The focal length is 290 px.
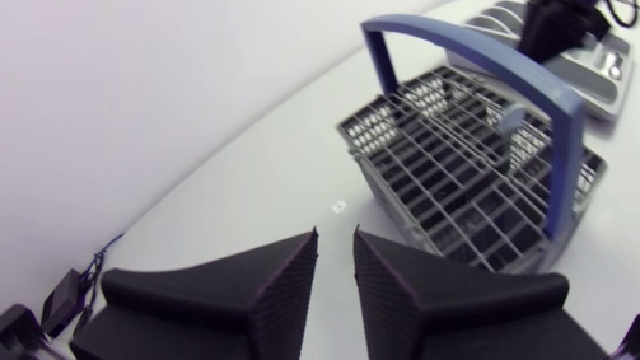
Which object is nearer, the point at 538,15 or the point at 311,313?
the point at 538,15

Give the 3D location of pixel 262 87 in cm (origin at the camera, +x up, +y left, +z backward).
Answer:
(21.7, 13.7, -64.6)

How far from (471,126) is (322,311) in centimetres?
24.1

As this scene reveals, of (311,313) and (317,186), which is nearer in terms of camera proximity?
(311,313)

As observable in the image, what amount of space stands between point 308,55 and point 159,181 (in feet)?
1.569

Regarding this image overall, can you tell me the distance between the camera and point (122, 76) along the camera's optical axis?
0.475 metres

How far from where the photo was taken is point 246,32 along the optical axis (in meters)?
0.562

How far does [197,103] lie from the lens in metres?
0.590

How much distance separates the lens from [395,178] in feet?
0.736

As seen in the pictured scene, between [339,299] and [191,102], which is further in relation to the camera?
[191,102]

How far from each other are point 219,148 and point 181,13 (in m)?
0.330

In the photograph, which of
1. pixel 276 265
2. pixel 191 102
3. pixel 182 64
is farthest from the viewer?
pixel 191 102

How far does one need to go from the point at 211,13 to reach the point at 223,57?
0.105m

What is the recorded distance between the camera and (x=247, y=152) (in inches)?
23.25

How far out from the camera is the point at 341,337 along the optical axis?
26.6cm

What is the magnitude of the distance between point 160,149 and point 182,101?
4.90 inches

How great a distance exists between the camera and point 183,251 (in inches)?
18.40

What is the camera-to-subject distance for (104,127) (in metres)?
0.502

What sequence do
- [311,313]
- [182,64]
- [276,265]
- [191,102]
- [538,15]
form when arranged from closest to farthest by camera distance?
1. [276,265]
2. [538,15]
3. [311,313]
4. [182,64]
5. [191,102]

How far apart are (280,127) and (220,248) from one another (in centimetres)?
28.5

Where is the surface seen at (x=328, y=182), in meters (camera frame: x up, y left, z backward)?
(-0.004, -0.013, -0.425)

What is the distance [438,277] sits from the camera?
53 mm

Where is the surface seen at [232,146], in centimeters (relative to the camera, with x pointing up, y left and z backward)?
(7.4, 20.1, -63.6)
